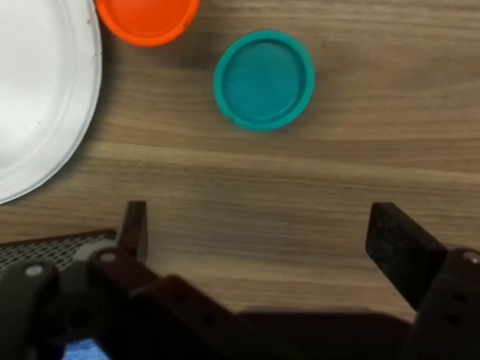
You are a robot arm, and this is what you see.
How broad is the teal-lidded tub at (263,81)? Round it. The width across the teal-lidded tub at (263,81) works out to 5 cm.
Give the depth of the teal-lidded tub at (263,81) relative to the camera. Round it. In camera coordinates, the teal-lidded tub at (263,81) has a depth of 22 cm.
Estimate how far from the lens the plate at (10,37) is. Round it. From where the picture was taken, the plate at (10,37) is about 26 cm away.
